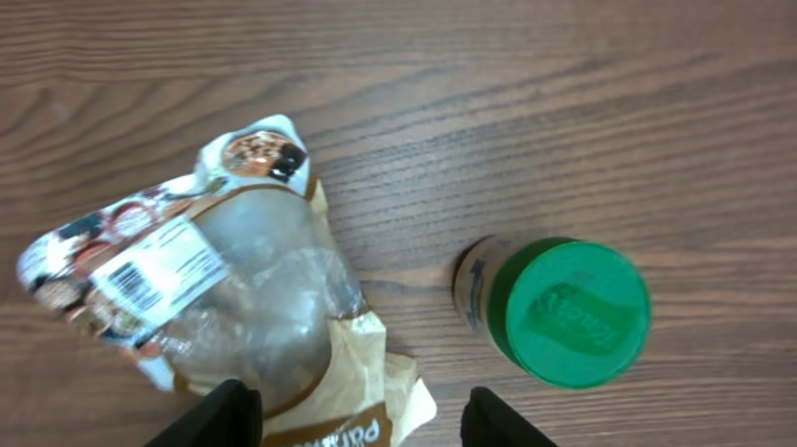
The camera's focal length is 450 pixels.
Could you check if the green-lidded jar is to the left or right of the printed barcode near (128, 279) in this image?
right

Does forward motion of 20 centimeters put the gripper's fingertips on the far side of the point level with the printed barcode?
yes

